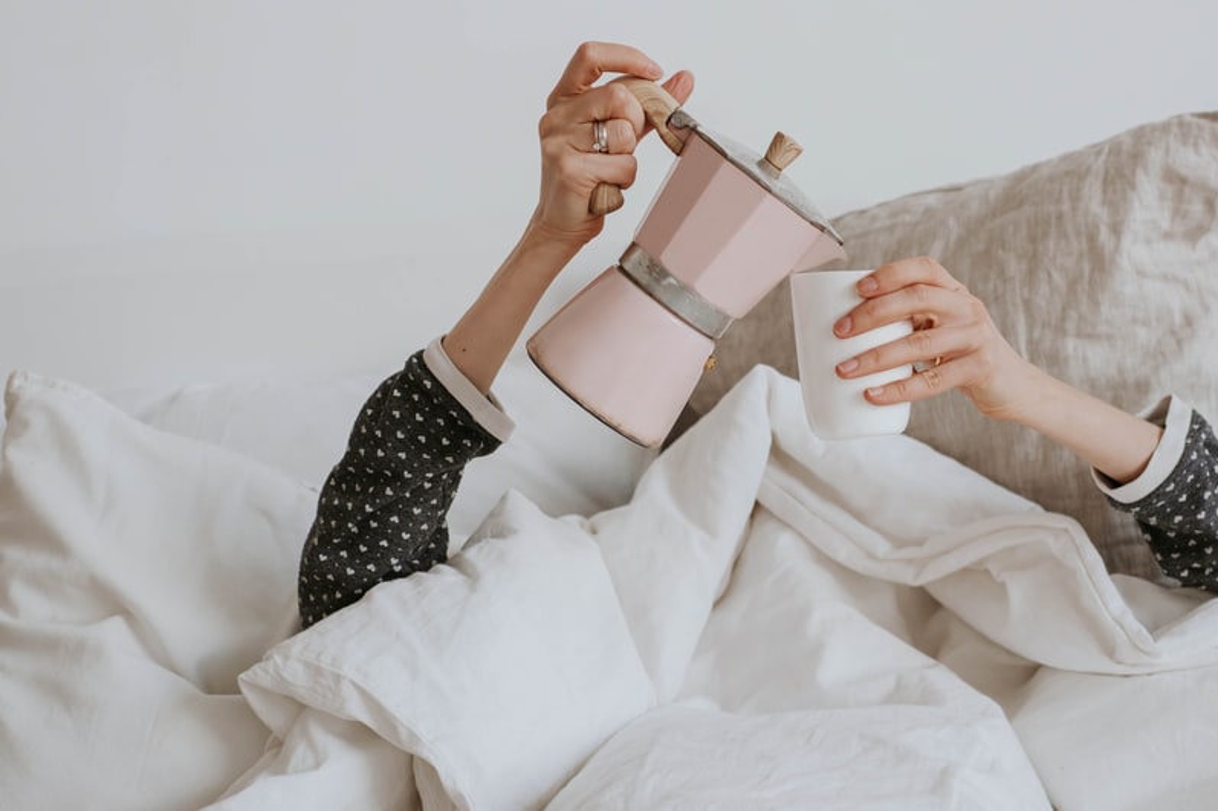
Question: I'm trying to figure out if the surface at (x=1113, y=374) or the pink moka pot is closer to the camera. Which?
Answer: the pink moka pot

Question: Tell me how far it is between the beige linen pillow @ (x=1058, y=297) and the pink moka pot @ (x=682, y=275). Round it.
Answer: roughly 0.5m

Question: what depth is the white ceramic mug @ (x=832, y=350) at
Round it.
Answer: roughly 1.2m

